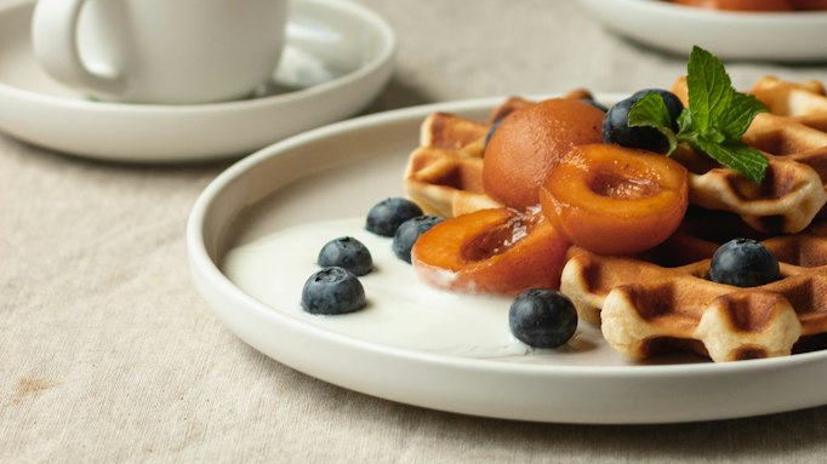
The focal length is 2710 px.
Of the small white bowl seen at (765, 27) and the belgian waffle seen at (728, 310), the camera is closer to the belgian waffle.
The distance between the lens and the white ceramic plate seen at (581, 378) is 0.69 m.
The depth of the halved apricot seen at (491, 251) is 0.75 m.
